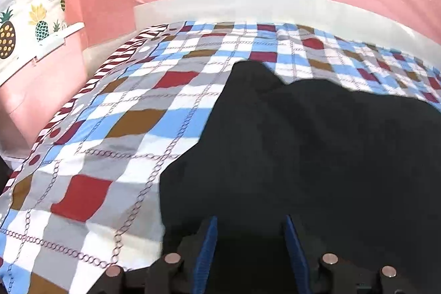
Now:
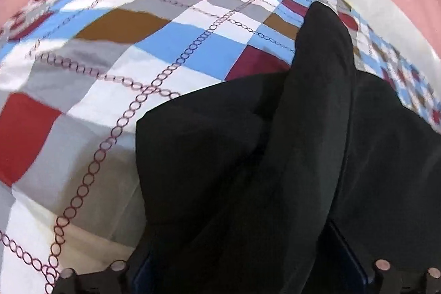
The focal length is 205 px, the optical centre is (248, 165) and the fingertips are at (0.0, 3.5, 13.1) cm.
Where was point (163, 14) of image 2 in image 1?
[160, 107]
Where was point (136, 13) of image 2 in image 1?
[142, 111]
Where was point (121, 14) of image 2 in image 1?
[132, 114]
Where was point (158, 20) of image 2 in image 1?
[158, 112]
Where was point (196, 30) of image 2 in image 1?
[185, 110]
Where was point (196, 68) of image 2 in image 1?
[190, 136]
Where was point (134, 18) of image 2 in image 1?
[142, 115]
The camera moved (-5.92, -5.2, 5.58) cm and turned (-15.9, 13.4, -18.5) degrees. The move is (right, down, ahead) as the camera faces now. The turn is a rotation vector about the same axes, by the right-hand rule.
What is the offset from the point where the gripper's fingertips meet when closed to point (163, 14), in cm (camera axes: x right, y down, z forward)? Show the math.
Same point in image 1: (160, 107)
Lens distortion: too large to triangulate
Depth by eye ≈ 16.6 cm
Right of the camera ≈ -9.4 cm
Down from the camera ≈ -16.6 cm
Offset = (right, down, depth) − fingertips = (-9.4, -16.6, 16.6) − (0.0, 3.5, 13.1) = (-9.4, -20.1, 3.5) cm
Would the fingertips close on that exact spot? no
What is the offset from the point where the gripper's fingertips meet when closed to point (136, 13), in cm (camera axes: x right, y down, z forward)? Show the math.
Same point in image 1: (142, 111)
Lens distortion: too large to triangulate
Depth by eye ≈ 15.0 cm
Right of the camera ≈ -12.0 cm
Down from the camera ≈ -16.3 cm
Offset = (right, down, depth) − fingertips = (-12.0, -16.3, 15.0) − (0.0, 3.5, 13.1) = (-12.0, -19.8, 1.9) cm
Would the fingertips close on that exact spot? no
